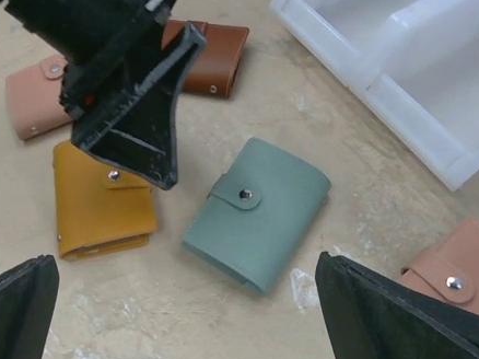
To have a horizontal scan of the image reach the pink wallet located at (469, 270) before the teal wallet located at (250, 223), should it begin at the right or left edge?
right
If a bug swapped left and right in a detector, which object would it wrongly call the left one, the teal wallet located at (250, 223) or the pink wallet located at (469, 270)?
the pink wallet
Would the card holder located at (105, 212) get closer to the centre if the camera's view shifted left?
yes
